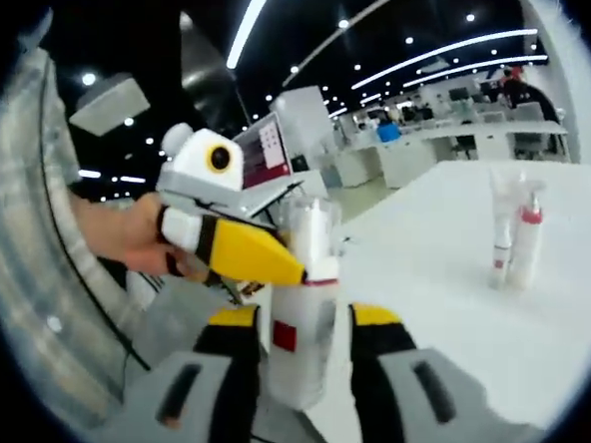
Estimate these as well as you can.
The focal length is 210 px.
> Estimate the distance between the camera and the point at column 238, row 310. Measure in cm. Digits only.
9.5
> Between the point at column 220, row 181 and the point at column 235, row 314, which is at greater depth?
point at column 220, row 181
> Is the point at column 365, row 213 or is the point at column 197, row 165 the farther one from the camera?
point at column 365, row 213
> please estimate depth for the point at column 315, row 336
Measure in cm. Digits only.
8.8
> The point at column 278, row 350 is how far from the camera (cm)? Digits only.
9.4
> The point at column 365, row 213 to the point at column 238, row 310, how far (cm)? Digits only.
66.3
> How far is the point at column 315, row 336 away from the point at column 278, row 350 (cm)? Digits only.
2.3
